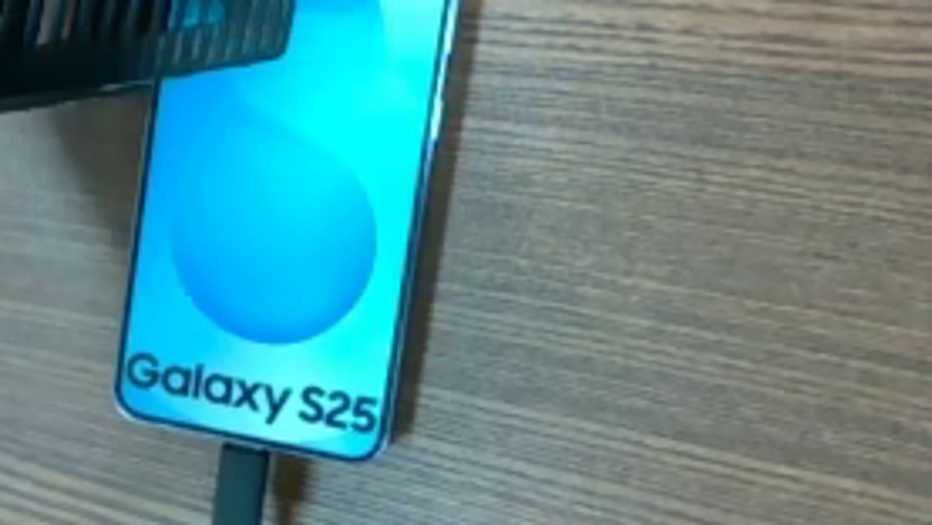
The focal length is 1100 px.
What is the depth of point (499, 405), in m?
0.25
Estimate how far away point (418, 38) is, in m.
0.25
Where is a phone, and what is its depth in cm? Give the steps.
Pixel: (294, 143)
Opposite edges: (148, 124), (432, 161)
Span in pixels = sqrt((432 - 148)^2 + (161 - 124)^2) = 286 px
Actual span: about 7.2 cm
Distance from the camera = focal length * actual span / span in pixels = 1100 * 7.2 / 286 = 27.7 cm
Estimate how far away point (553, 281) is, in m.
0.25
